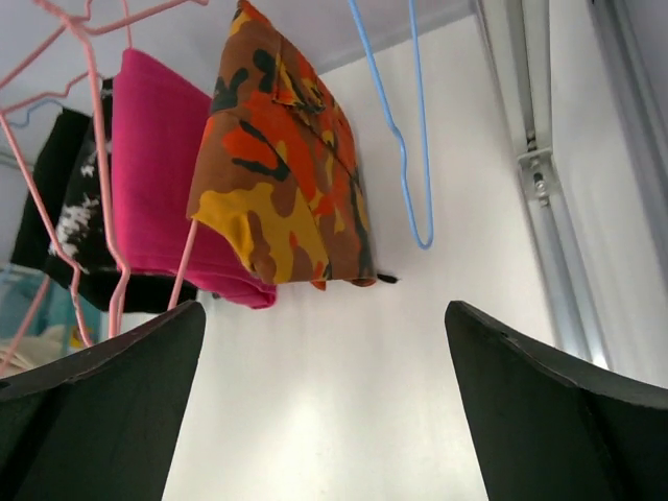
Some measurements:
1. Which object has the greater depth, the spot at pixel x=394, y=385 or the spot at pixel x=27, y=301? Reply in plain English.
In this photo, of the spot at pixel x=394, y=385 and the spot at pixel x=27, y=301, the more distant one is the spot at pixel x=27, y=301.
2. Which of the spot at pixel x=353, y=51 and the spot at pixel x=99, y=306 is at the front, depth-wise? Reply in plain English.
From the camera's viewpoint, the closer of the spot at pixel x=353, y=51 and the spot at pixel x=99, y=306 is the spot at pixel x=99, y=306.
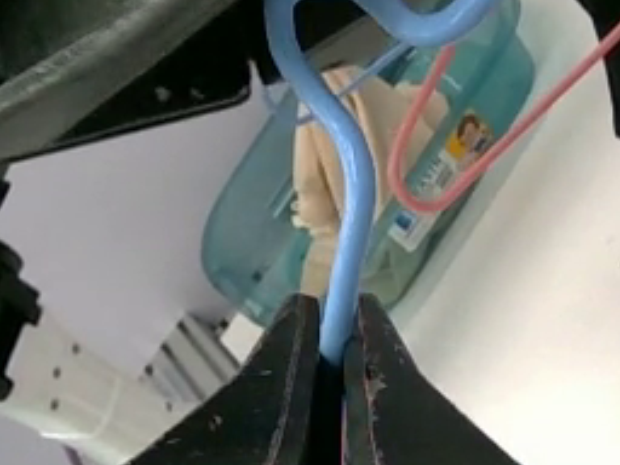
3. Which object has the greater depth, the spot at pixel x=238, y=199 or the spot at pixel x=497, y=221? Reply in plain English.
In this photo, of the spot at pixel x=238, y=199 and the spot at pixel x=497, y=221, the more distant one is the spot at pixel x=238, y=199.
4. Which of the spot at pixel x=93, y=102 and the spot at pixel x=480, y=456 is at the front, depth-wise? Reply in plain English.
From the camera's viewpoint, the closer of the spot at pixel x=93, y=102 and the spot at pixel x=480, y=456 is the spot at pixel x=480, y=456.
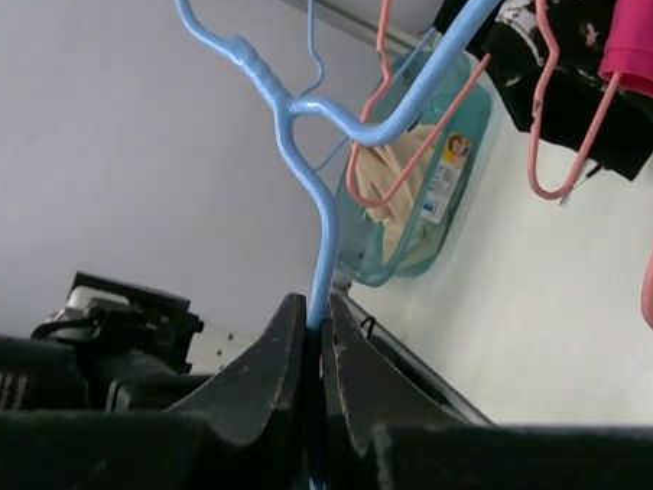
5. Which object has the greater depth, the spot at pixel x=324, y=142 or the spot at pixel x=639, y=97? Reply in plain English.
In this photo, of the spot at pixel x=324, y=142 and the spot at pixel x=639, y=97, the more distant one is the spot at pixel x=324, y=142.
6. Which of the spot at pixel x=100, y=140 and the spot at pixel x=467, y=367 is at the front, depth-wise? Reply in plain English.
From the camera's viewpoint, the closer of the spot at pixel x=100, y=140 and the spot at pixel x=467, y=367 is the spot at pixel x=467, y=367.
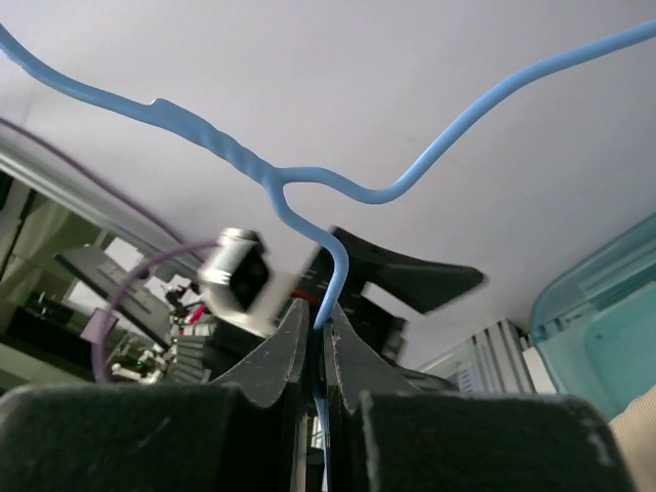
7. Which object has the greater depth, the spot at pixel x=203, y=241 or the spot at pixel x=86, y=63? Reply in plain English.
In this photo, of the spot at pixel x=203, y=241 and the spot at pixel x=86, y=63, the more distant one is the spot at pixel x=203, y=241.
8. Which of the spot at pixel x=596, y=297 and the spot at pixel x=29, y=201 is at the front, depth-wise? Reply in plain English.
From the camera's viewpoint, the closer of the spot at pixel x=596, y=297 and the spot at pixel x=29, y=201 is the spot at pixel x=596, y=297.
